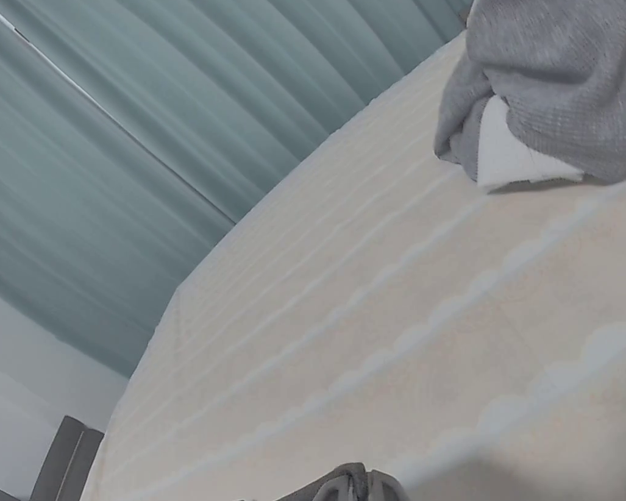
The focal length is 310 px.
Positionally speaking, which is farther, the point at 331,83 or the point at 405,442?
the point at 331,83

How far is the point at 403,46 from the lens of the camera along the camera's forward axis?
1.183 meters

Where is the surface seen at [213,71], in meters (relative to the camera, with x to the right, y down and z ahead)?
(-0.413, -0.737, 1.227)

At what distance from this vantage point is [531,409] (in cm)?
10.5

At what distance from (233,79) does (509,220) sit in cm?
133.1

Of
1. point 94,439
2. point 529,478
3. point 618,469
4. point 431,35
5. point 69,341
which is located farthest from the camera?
point 69,341

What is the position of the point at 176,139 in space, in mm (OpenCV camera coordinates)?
(-600, -497, 1356)

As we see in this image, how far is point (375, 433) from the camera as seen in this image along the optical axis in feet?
0.517

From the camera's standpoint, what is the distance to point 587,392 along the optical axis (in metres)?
0.092

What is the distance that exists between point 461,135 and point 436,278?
162 mm

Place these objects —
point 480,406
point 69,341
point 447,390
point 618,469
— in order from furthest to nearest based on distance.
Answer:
point 69,341
point 447,390
point 480,406
point 618,469

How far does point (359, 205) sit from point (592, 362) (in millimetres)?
339

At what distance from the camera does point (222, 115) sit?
1.310 m

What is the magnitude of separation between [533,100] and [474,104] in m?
0.110

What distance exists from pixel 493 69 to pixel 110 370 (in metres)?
2.753

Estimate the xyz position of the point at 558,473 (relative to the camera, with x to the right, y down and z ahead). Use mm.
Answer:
(93, 81, 79)

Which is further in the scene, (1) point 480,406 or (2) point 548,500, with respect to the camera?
(1) point 480,406

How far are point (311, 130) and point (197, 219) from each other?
0.676 meters

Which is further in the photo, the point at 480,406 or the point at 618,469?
the point at 480,406

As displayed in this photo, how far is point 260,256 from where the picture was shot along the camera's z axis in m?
0.621

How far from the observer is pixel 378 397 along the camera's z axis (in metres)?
0.176

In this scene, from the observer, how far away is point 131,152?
4.531 feet

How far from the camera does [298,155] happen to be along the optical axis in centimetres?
138.4
